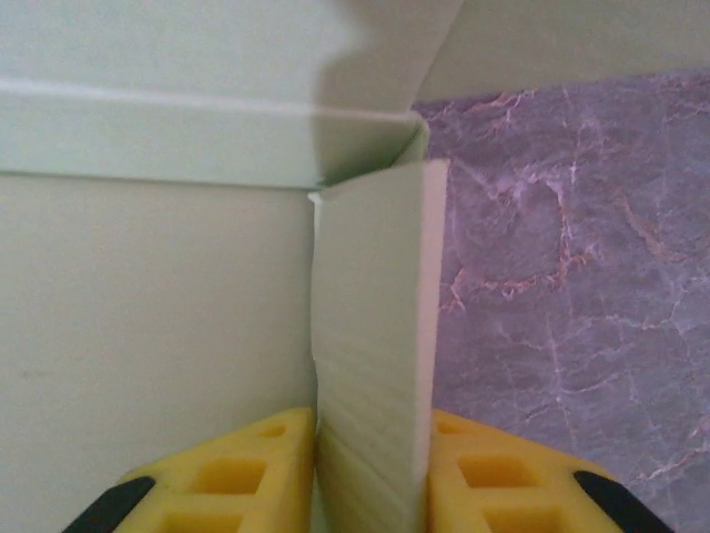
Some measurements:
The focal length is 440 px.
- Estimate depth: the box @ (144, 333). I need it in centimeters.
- 9.1cm
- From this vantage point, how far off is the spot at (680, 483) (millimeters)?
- 127mm
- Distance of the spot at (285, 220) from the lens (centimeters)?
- 9.8cm
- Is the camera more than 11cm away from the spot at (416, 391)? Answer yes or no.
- no
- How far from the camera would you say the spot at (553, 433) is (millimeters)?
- 116mm
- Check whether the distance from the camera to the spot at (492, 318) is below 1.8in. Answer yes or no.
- no
